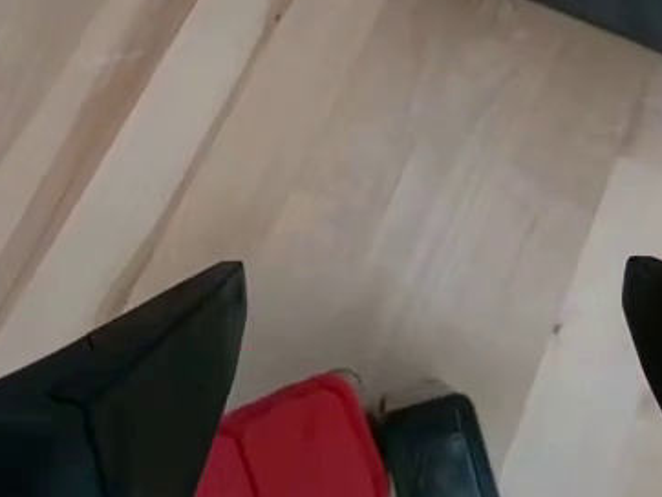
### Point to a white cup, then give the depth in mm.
Not in this picture.

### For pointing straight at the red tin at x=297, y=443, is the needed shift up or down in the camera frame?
down

